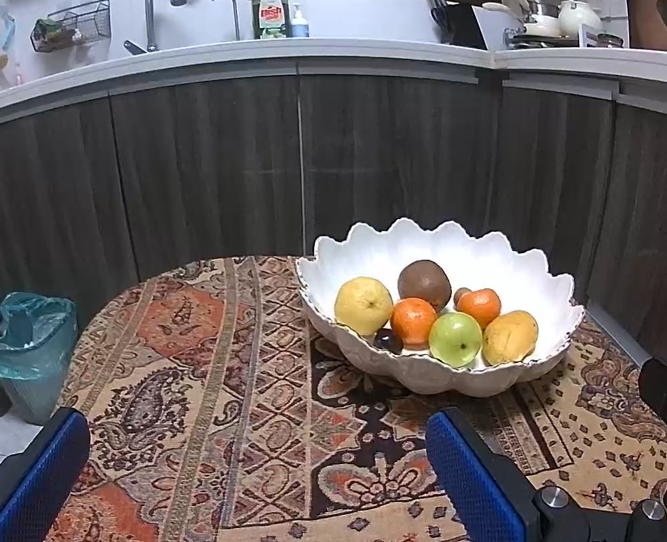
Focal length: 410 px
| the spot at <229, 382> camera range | 13 inches |
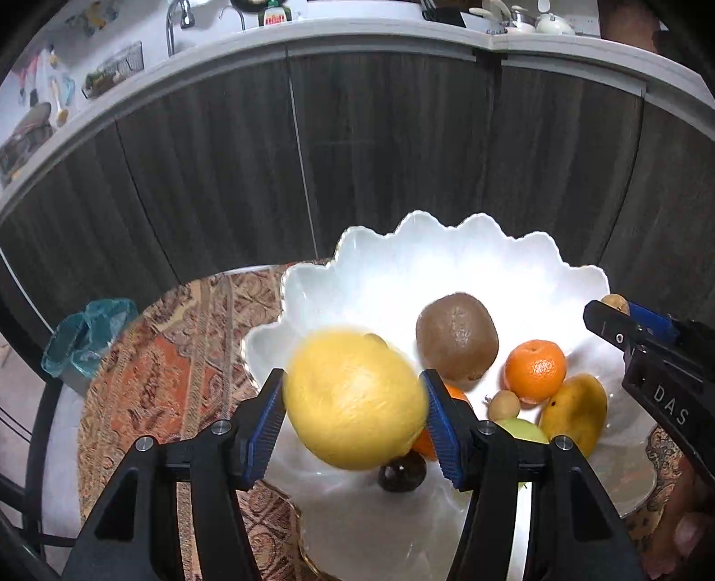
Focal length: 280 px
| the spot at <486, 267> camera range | 9 inches |
